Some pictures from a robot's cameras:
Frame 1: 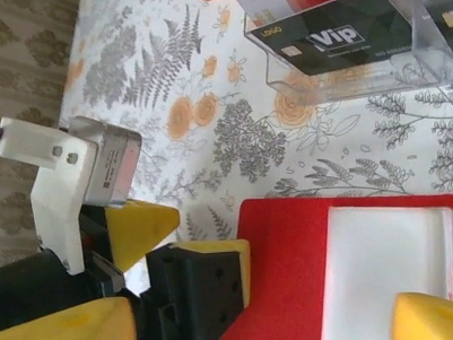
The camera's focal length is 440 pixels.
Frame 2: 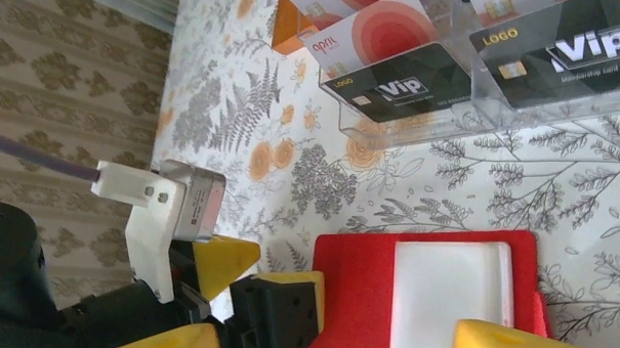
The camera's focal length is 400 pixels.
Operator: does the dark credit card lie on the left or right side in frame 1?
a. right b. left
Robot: a.
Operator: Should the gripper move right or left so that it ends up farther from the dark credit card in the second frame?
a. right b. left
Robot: b.
